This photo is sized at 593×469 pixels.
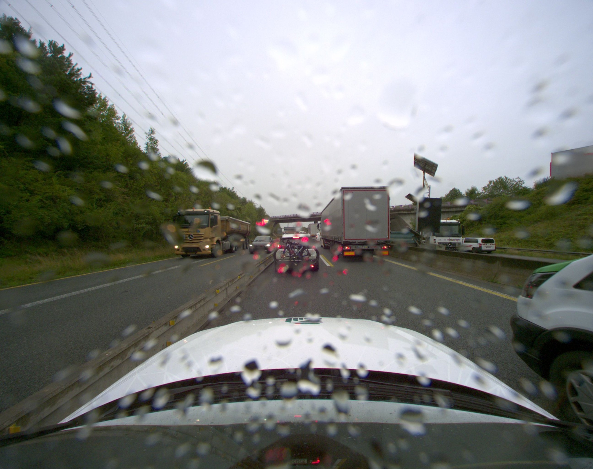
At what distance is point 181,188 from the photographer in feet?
97.5

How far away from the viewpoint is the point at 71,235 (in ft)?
42.2

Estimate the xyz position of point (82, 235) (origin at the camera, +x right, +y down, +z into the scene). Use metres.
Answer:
(-12.88, 0.11, 13.08)

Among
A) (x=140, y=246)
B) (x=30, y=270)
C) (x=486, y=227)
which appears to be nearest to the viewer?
(x=30, y=270)

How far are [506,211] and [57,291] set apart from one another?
48.5 m

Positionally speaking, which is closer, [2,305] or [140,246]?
[2,305]

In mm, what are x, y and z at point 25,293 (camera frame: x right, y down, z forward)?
(-7336, 1597, 5924)

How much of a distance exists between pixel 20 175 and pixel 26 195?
8.03 feet

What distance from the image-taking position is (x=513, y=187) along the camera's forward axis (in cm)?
5387

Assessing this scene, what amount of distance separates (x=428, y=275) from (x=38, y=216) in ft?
55.2

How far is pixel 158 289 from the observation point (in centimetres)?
625

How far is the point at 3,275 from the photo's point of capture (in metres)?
7.46

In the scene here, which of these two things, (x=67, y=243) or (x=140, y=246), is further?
(x=140, y=246)

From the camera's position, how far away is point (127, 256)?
43.9 feet

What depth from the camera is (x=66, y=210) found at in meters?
11.8

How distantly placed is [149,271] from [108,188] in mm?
10432

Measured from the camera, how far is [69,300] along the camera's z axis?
5263 millimetres

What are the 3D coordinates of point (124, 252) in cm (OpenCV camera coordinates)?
(-1225, 131, 1539)

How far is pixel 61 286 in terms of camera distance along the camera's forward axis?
672cm

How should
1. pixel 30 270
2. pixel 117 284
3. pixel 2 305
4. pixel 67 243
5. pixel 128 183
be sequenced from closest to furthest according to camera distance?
pixel 2 305 → pixel 117 284 → pixel 30 270 → pixel 67 243 → pixel 128 183

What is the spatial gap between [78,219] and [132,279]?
8.14 meters

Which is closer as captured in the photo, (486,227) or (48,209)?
(48,209)

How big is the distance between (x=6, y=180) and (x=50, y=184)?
371 centimetres
